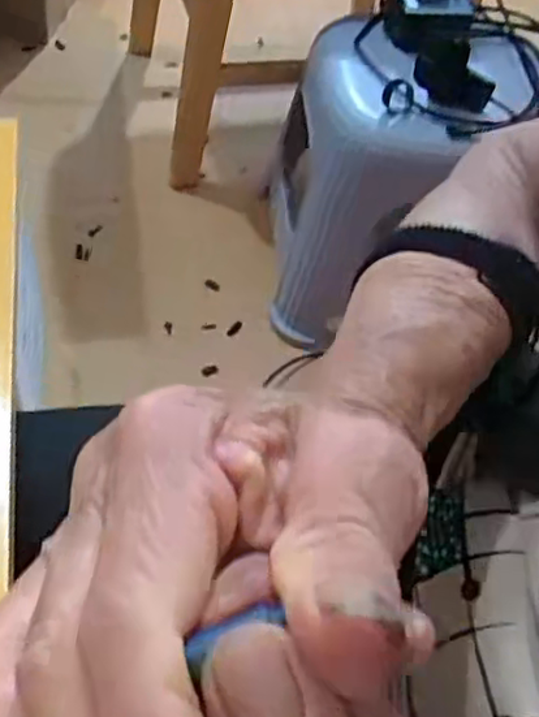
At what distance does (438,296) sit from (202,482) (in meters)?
0.158

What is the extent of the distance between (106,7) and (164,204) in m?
0.551

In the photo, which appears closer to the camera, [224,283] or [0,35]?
[224,283]

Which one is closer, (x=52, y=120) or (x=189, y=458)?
(x=189, y=458)

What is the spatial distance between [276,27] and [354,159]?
0.610m

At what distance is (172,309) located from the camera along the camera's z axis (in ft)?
3.232

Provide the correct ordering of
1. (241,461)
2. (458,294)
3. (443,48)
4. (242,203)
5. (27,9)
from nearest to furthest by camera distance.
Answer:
(241,461)
(458,294)
(443,48)
(242,203)
(27,9)

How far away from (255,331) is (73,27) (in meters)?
0.713

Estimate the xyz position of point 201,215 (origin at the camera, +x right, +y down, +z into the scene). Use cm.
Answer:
(-9.6, -20.1, 107.2)

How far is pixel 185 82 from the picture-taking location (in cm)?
107.4

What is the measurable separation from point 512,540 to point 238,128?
0.965 meters

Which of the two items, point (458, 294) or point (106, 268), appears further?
point (106, 268)

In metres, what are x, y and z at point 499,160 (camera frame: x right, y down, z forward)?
(0.098, -0.085, 0.335)

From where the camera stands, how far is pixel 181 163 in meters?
1.105

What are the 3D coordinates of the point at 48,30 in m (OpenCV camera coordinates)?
(-0.411, -0.610, 1.369)

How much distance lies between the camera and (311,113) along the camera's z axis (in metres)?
0.861

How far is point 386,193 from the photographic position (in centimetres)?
81.6

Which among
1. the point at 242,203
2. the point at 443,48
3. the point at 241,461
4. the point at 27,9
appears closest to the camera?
the point at 241,461

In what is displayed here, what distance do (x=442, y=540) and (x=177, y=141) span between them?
2.859 ft

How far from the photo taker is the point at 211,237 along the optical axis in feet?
3.449

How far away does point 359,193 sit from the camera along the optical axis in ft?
2.693

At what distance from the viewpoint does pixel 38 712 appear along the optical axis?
14.4 centimetres

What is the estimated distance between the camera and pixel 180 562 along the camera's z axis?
0.147 m
